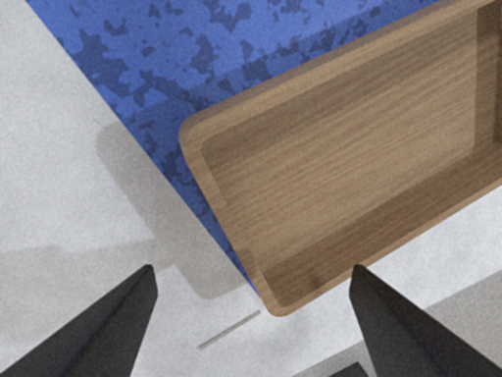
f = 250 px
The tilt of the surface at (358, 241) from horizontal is 90 degrees.
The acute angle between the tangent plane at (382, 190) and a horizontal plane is 0 degrees.
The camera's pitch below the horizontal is 63 degrees.
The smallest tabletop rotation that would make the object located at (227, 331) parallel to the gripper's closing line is 23 degrees.
